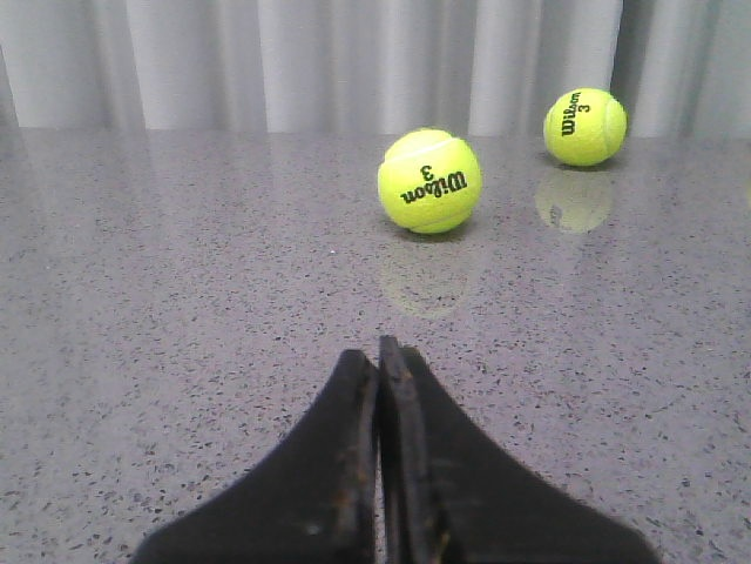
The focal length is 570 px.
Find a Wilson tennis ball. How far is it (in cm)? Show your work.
Pixel: (428, 170)
Edges: (430, 129), (430, 233)
Apparent size = 233 - 129 = 104 px
Physical size ≈ 6.6 cm
Distance = focal length * physical size / apparent size = 570 * 6.6 / 104 = 36.2 cm
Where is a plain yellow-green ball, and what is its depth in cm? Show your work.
Pixel: (584, 123)
Edges: (585, 88), (585, 166)
Apparent size = 166 - 88 = 78 px
Physical size ≈ 6.6 cm
Distance = focal length * physical size / apparent size = 570 * 6.6 / 78 = 48.2 cm
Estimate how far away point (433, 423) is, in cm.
8.7
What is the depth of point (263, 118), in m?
0.657
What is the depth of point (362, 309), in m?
0.298
